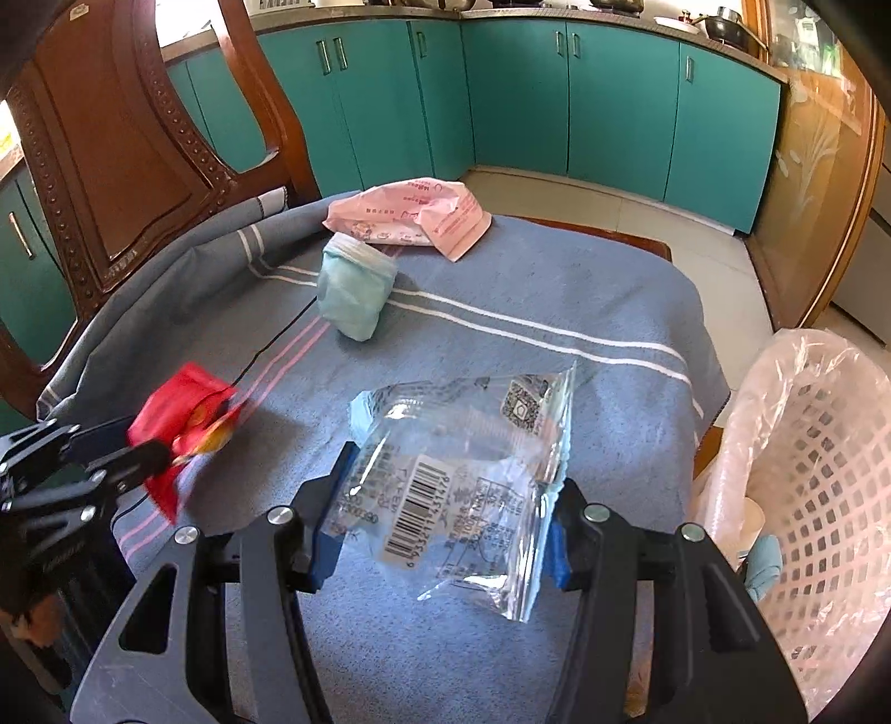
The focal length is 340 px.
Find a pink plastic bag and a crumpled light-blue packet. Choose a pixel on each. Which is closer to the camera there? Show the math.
Pink plastic bag: pixel (412, 215), depth ≈ 26.3 cm
Crumpled light-blue packet: pixel (354, 296), depth ≈ 20.3 cm
Depths: 20.3 < 26.3
Closer to the camera: crumpled light-blue packet
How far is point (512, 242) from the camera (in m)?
0.248
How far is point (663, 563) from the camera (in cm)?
6.0
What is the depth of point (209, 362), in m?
0.232
